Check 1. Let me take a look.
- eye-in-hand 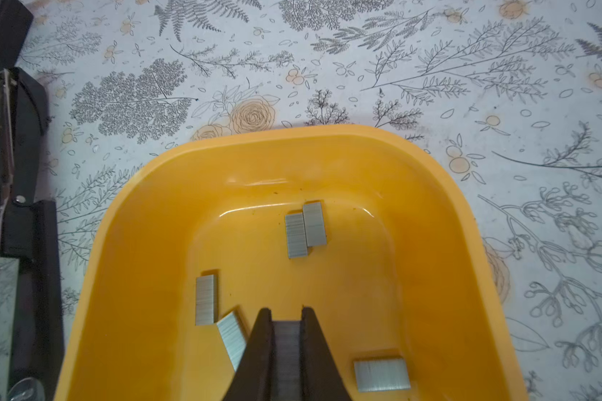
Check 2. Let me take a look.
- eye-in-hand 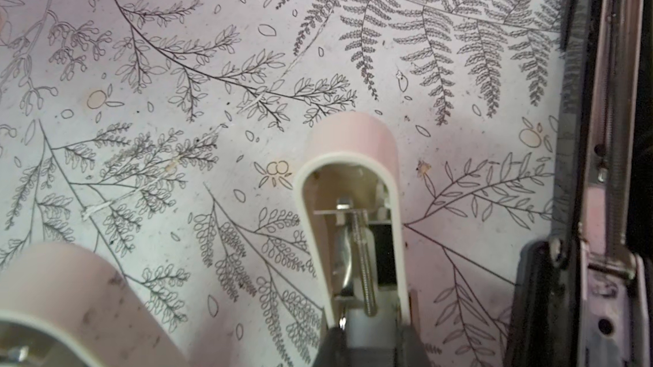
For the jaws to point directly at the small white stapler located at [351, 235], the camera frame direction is up.
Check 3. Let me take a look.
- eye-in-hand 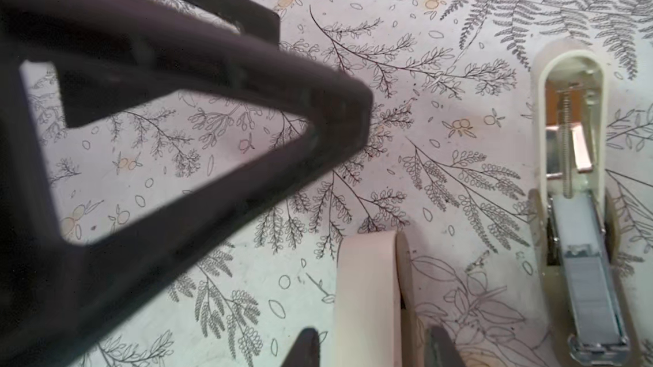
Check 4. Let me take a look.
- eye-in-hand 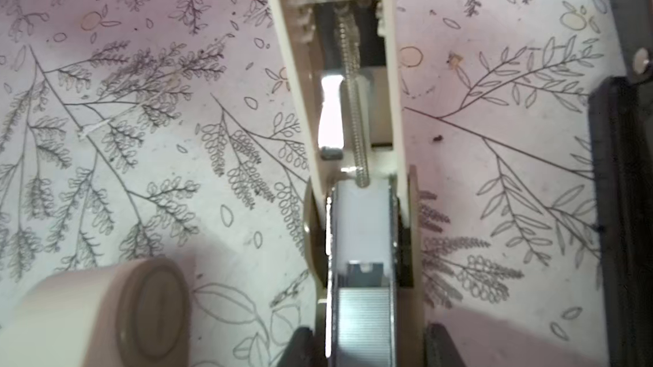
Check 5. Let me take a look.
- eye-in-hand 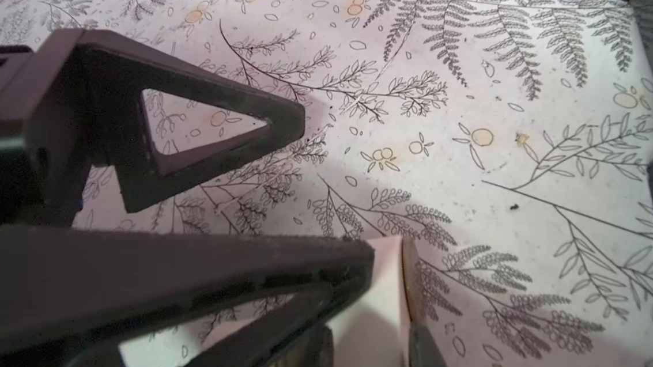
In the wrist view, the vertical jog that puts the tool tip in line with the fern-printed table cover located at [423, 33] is 4 cm up.
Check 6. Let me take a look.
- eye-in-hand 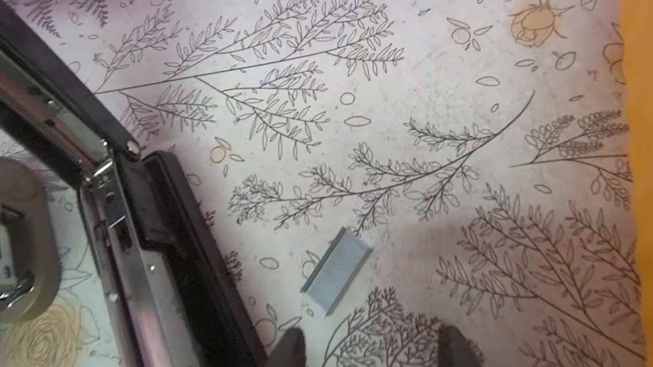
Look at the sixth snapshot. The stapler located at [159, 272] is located 8 cm from the end effector's fingertips.
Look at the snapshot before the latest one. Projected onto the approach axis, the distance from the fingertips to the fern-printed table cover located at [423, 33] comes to 14 cm.
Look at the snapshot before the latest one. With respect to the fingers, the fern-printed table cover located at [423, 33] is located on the right.
